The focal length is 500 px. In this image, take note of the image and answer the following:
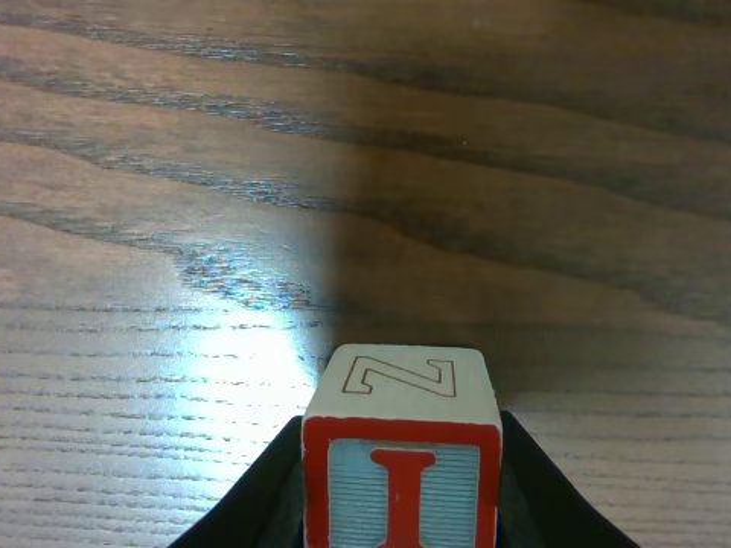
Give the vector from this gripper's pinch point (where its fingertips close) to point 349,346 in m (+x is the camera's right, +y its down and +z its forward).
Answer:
(-0.008, -0.020, 0.005)

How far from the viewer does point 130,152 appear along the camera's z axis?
0.311ft

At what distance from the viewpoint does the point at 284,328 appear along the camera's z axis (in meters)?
0.102

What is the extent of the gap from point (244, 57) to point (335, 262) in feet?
0.133

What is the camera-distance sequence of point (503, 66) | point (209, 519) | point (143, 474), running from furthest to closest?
1. point (143, 474)
2. point (503, 66)
3. point (209, 519)

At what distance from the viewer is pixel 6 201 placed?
0.326 ft

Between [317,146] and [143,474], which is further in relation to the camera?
[143,474]

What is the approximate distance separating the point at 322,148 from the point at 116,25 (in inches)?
1.64

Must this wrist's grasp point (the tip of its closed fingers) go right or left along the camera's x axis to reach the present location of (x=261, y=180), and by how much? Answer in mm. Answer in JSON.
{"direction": "left", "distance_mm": 24}

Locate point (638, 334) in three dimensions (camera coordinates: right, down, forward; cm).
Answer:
(5.5, 1.2, 9.7)

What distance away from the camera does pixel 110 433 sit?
11.3 centimetres

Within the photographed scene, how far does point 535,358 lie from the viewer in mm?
100

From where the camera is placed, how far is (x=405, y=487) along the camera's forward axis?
2.90 inches

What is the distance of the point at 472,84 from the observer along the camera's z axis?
86mm

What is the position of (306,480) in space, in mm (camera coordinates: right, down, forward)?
(-9, 31, 75)

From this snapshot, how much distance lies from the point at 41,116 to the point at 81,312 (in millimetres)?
39

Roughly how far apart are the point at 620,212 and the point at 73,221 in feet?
0.347

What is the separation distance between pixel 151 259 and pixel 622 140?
9.3 cm

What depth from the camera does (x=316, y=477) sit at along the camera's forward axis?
2.94 inches

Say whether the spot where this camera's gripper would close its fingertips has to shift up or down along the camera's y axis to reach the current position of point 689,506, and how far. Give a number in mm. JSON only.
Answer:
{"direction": "down", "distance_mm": 18}

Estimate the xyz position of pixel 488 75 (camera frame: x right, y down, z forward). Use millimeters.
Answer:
(22, -35, 86)

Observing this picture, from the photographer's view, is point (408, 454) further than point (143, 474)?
No

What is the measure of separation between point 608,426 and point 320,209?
76mm

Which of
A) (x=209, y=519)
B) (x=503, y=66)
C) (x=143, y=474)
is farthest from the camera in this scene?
(x=143, y=474)

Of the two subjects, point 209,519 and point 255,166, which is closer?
point 209,519

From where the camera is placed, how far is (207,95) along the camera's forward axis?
9.1 centimetres

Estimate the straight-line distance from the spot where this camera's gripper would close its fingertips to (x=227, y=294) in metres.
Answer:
0.045
